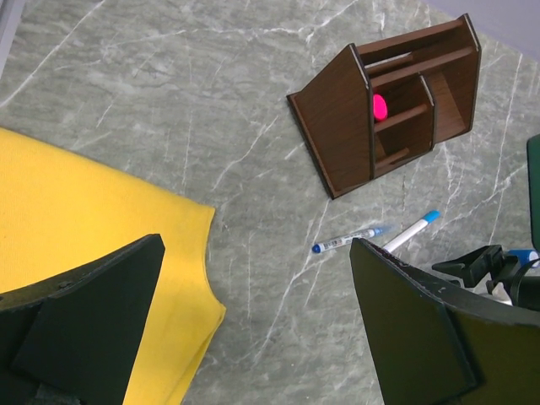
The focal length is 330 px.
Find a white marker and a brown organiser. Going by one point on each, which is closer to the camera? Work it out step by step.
White marker: pixel (432, 215), depth ~ 49.0 cm
Brown organiser: pixel (424, 71), depth ~ 36.0 cm
Comparison: 36.0 < 49.0
Answer: brown organiser
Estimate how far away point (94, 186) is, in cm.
31.6
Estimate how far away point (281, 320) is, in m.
0.393
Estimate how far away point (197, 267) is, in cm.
33.1
